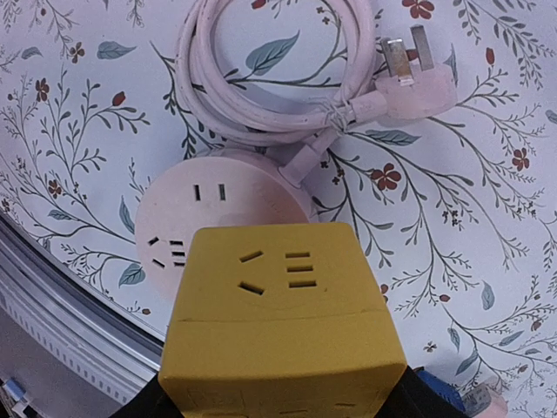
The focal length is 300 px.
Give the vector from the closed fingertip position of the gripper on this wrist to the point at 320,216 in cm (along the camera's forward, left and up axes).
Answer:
(7.0, -2.1, 4.8)

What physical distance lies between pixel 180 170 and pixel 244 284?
0.253ft

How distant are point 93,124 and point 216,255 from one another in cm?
14.5

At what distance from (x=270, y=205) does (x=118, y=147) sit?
109 millimetres

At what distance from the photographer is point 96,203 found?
182mm

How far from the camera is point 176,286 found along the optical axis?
0.515 ft

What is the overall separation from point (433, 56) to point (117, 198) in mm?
208

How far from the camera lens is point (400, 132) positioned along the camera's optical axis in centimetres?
14.3

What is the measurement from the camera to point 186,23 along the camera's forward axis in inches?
5.30

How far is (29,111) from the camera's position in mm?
168

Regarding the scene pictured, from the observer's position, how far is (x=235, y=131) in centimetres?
15.0

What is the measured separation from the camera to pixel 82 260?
0.664 feet

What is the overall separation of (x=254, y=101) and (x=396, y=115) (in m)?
0.073

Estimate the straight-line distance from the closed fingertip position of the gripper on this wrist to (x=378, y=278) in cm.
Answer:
9.7

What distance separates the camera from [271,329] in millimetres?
67

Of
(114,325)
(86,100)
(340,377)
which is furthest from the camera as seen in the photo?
(114,325)

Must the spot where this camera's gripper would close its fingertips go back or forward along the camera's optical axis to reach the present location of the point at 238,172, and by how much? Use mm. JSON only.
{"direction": "forward", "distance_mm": 38}

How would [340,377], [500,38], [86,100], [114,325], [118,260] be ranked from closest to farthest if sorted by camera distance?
[340,377] → [500,38] → [86,100] → [118,260] → [114,325]

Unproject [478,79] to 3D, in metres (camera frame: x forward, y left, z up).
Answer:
(0.126, -0.107, 0.069)

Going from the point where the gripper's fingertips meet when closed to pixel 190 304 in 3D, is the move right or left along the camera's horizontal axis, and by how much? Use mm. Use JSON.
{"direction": "left", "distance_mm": 25}

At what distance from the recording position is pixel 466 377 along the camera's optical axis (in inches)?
7.43

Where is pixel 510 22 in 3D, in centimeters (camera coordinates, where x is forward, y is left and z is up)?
(11.1, -13.1, 10.6)

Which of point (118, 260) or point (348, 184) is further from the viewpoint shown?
point (118, 260)

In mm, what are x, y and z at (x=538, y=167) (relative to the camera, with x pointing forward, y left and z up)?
(133, -158, 24)

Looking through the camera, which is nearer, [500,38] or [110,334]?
[500,38]

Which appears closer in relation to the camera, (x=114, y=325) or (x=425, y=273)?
(x=425, y=273)

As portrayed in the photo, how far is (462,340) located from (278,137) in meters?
0.193
